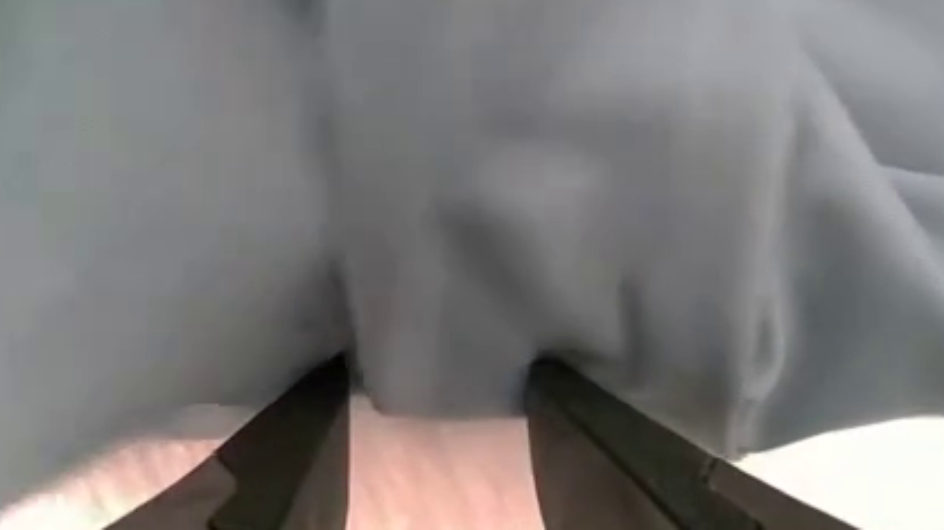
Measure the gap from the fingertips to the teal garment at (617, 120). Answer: 4.6 cm
